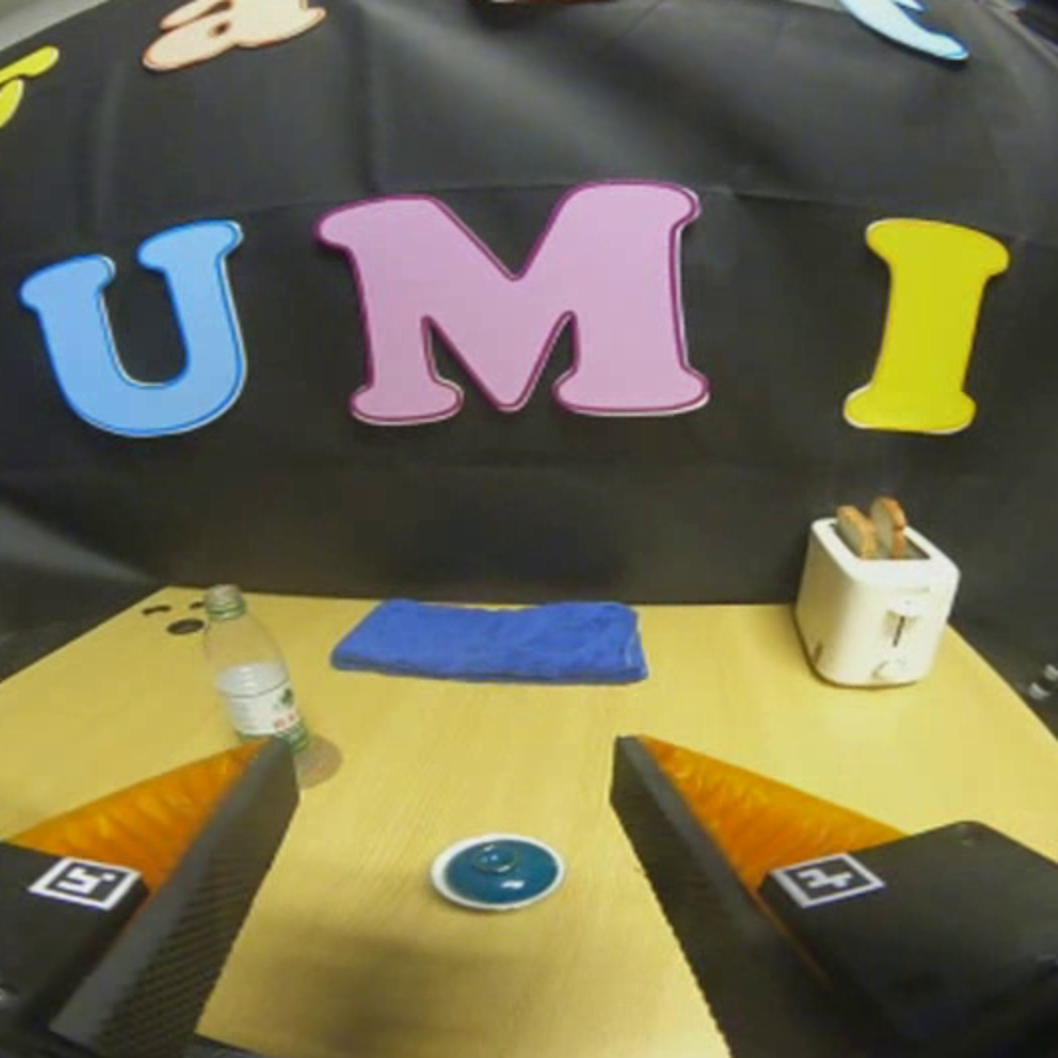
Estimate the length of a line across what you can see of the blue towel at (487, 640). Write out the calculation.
Physical span: about 35.3 cm
Endpoints: (343, 639), (641, 642)
Span in the image = sqrt((641 - 343)^2 + (642 - 639)^2) = 298 px
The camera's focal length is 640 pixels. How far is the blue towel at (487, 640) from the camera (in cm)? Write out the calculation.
Depth = focal length * physical span / span in the image = 640 * 35.3 / 298 = 75.8 cm
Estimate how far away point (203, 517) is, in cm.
82.1
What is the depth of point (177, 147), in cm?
60.3
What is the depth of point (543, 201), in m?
0.580
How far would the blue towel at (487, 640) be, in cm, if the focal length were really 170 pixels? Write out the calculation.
Depth = focal length * physical span / span in the image = 170 * 35.3 / 298 = 20.1 cm
